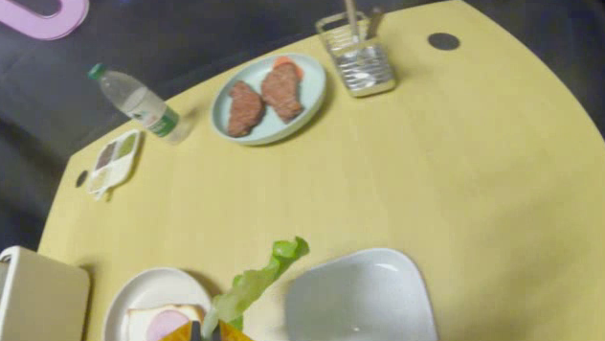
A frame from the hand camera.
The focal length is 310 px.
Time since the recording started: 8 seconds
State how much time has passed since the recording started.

8 seconds

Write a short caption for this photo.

A gripper handles a lettuce leaf above a table set with food and dishes.

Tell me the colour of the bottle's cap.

The bottle's cap is green.

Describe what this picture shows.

A gripper at the bottom edge holds a green leaf near a plate of bread with a pink round slice on it, on a yellowish table that also has a plate of brown meat-like pieces, a bottle, a wire utensil holder, a sectioned dish and an empty pale tray.

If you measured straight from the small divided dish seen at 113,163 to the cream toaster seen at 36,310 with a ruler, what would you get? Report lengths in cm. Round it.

41

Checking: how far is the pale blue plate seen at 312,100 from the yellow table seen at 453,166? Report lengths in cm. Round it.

24

